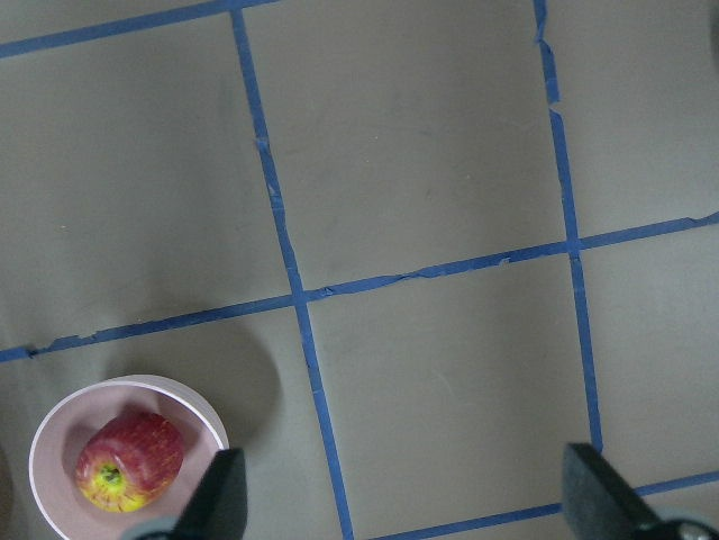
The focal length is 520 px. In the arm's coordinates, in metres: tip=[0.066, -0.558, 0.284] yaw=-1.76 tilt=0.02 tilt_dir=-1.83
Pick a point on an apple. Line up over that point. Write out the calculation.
Apple: at (130, 460)
Spot straight below the gripper: (371, 307)
Error right in the image ≈ -0.182 m
Error up in the image ≈ -0.100 m
Image right, in the arm's axes = (cos(yaw), sin(yaw)) = (cos(-1.76), sin(-1.76)) = (-0.188, -0.982)
Image up, in the arm's axes = (-sin(yaw), cos(yaw)) = (0.982, -0.188)
Move = error right × image right + error up × image up = -0.182 × (-0.188, -0.982) + (-0.100) × (0.982, -0.188) = (-0.064, 0.198) m
Goal = tip + move = (0.066, -0.558) + (-0.064, 0.198) = (0.002, -0.360) m
Length of the move = √((-0.064)² + 0.198²) = 0.208 m
Lined up before moving (within 0.02 m)? 0.208 ≥ 0.02, so no
